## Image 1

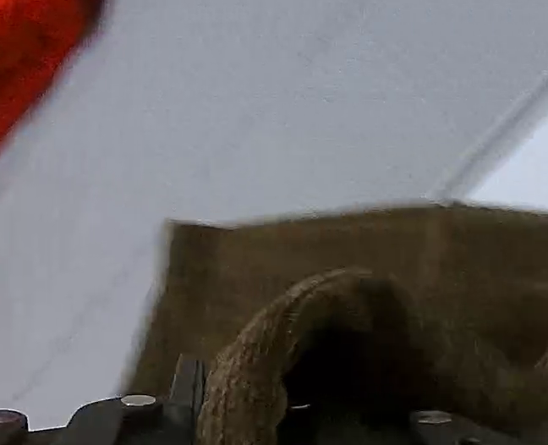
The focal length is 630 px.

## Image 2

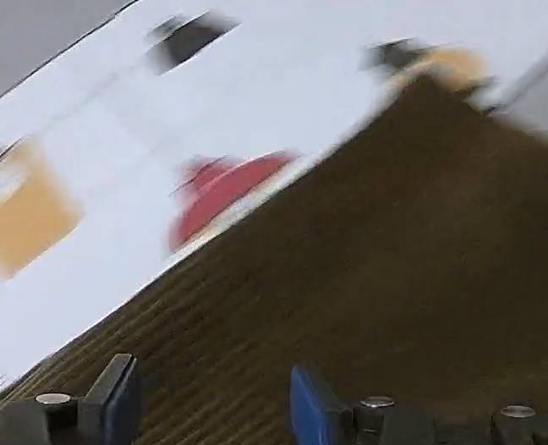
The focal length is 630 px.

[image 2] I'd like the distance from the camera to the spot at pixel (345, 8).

40.1 cm

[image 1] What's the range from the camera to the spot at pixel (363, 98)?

27.6 cm

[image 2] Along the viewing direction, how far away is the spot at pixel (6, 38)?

53.7 cm

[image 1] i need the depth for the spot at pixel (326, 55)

30.6 cm

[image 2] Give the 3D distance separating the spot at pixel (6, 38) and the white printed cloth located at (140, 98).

22.8 cm

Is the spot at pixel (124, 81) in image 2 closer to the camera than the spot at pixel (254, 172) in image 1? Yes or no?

No

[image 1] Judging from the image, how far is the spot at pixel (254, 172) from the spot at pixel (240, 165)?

1.3 cm

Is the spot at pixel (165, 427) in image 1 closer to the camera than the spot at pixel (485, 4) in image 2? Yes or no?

Yes

